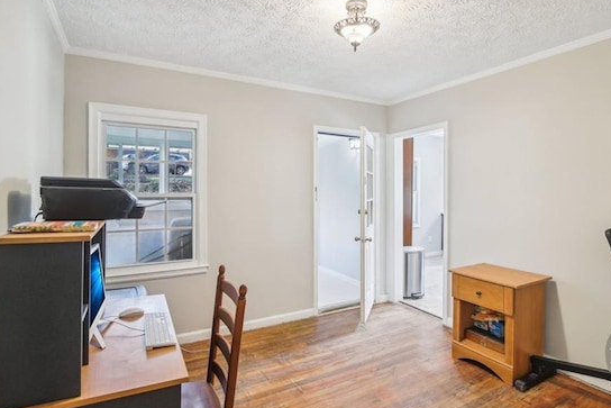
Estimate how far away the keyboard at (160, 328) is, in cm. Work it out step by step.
Endpoints: (160, 312), (160, 348)
True size ≈ 16.8 cm
Size in the image = 348 − 312 = 36 px
Focal length ≈ 360 px
Depth = focal length × true size ÷ size in the image = 360 × 16.8 ÷ 36 = 168.0 cm
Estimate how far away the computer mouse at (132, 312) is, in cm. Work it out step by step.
Endpoints: (118, 315), (144, 312)
True size ≈ 14.6 cm
Size in the image = √((144 − 118)² + (315 − 312)²) = 26 px
Depth = focal length × true size ÷ size in the image = 360 × 14.6 ÷ 26 = 202.2 cm
